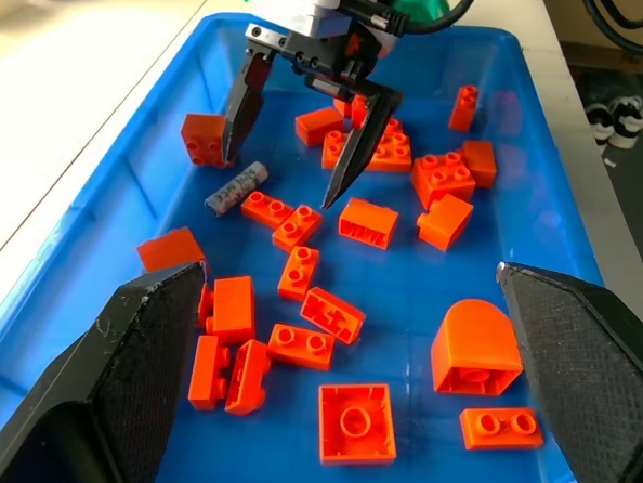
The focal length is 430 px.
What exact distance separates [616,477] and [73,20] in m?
0.580

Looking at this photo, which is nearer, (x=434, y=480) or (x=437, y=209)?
(x=434, y=480)

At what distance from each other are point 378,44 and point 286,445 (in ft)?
0.665

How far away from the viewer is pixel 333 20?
0.194m

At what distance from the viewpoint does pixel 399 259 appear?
9.53 inches

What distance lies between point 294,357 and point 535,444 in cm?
10.6

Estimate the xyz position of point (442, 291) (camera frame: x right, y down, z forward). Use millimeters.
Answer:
(64, 27, 229)

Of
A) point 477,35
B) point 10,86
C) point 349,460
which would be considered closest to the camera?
point 349,460

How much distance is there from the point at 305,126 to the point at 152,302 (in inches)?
9.65

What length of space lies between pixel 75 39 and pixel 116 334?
0.484 meters

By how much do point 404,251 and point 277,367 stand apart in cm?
9.7

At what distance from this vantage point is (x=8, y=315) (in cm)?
15.4

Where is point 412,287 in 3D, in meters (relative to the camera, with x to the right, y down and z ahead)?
(0.049, 0.025, 0.230)

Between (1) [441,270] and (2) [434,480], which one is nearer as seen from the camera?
(2) [434,480]

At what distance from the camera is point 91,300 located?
7.72 inches

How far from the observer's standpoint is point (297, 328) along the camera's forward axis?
0.203m

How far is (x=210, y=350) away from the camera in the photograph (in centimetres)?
19.0

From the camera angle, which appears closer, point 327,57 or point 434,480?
point 434,480

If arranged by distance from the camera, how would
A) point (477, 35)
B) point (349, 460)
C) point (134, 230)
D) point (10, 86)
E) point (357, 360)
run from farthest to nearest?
point (10, 86) → point (477, 35) → point (134, 230) → point (357, 360) → point (349, 460)

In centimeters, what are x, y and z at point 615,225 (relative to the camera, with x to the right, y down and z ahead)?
(18.2, -1.0, 26.4)

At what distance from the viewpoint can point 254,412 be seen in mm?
188

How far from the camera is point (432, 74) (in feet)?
1.091

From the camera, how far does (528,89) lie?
0.859ft
